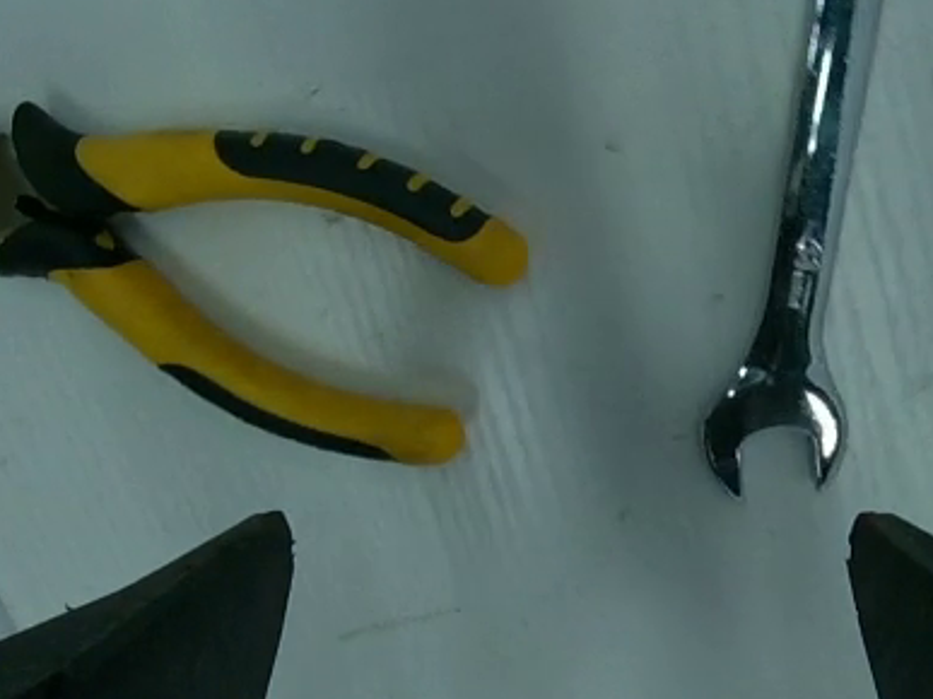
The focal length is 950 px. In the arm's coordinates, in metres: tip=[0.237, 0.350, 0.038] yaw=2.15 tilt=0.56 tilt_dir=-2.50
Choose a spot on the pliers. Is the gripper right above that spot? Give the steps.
Pliers: at (44, 189)
Going straight down, the gripper lands at: (576, 440)
Offset right in the picture ≈ -0.096 m
Offset up in the picture ≈ 0.052 m
Picture right, in the arm's axes = (cos(yaw), sin(yaw)) = (cos(2.15), sin(2.15)) = (-0.547, 0.837)
Picture up, in the arm's axes = (-sin(yaw), cos(yaw)) = (-0.837, -0.547)
Move = offset right × picture right + offset up × picture up = -0.096 × (-0.547, 0.837) + 0.052 × (-0.837, -0.547) = (0.009, -0.109) m
Target = tip + move = (0.237, 0.350) + (0.009, -0.109) = (0.246, 0.241) m
Length of the move = √(0.009² + (-0.109)²) = 0.109 m
Lined up (within 0.02 m)? 0.109 ≥ 0.02, so no
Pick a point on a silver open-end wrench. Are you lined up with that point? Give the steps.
Silver open-end wrench: at (772, 394)
Going straight down, the gripper lands at: (576, 440)
Offset right in the picture ≈ 0.038 m
Offset up in the picture ≈ 0.011 m
Picture right, in the arm's axes = (cos(yaw), sin(yaw)) = (cos(2.15), sin(2.15)) = (-0.547, 0.837)
Picture up, in the arm's axes = (-sin(yaw), cos(yaw)) = (-0.837, -0.547)
Move = offset right × picture right + offset up × picture up = 0.038 × (-0.547, 0.837) + 0.011 × (-0.837, -0.547) = (-0.030, 0.026) m
Target = tip + move = (0.237, 0.350) + (-0.030, 0.026) = (0.207, 0.376) m
Length of the move = √((-0.030)² + 0.026²) = 0.040 m
Lined up (within 0.02 m)? 0.040 ≥ 0.02, so no
